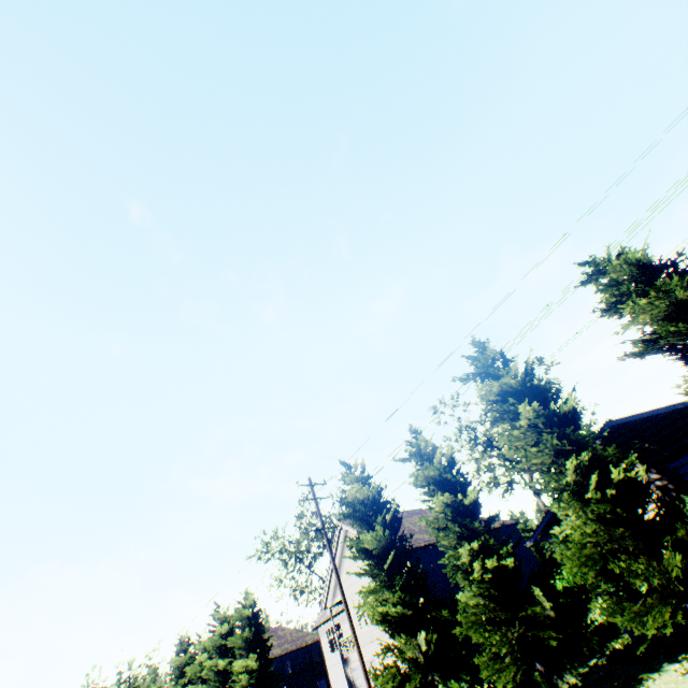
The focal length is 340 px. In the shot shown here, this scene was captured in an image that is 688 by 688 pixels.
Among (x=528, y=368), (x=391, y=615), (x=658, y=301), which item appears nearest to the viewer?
(x=658, y=301)

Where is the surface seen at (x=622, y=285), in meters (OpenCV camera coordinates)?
(9.33, -1.96, 11.50)

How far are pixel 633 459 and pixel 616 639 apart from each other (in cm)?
857

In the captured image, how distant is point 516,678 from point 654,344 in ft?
40.7

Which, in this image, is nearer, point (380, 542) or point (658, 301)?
point (658, 301)

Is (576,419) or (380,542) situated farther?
(380,542)

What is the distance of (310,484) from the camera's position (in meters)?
20.5

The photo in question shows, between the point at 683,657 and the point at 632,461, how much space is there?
5984 mm

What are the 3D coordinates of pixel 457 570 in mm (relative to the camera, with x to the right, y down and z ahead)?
(4518, 9014, 13703)

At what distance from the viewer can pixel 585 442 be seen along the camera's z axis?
40.6 ft

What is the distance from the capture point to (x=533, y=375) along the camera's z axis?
13953 millimetres

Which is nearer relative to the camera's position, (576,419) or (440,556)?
(576,419)

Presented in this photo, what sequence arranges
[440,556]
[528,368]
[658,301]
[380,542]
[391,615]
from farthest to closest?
[440,556]
[380,542]
[391,615]
[528,368]
[658,301]

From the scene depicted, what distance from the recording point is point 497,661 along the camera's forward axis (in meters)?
12.6

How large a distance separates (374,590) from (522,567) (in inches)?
731

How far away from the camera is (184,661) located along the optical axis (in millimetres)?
35969

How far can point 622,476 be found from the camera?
1052 centimetres

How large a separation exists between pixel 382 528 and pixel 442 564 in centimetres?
964

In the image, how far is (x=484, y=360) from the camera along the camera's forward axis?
51.1 feet

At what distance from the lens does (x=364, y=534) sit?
18906 mm

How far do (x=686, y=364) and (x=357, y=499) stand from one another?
16160mm

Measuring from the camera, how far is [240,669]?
82.8 ft

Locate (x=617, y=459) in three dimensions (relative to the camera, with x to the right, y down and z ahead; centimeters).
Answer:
(927, 392, 1166)
